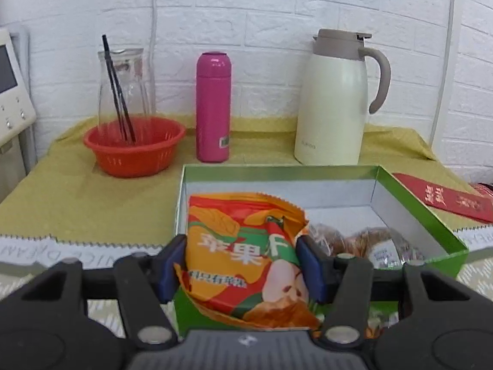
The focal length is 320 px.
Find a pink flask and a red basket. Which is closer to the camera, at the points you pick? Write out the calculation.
Pink flask: at (213, 88), depth ~ 53.4 cm
Red basket: at (146, 160), depth ~ 48.3 cm
Comparison: 48.3 < 53.4
Answer: red basket
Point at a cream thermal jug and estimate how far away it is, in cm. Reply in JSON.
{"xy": [331, 117], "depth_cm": 54.6}
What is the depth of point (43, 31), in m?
0.521
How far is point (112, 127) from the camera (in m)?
0.494
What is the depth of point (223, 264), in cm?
12.7
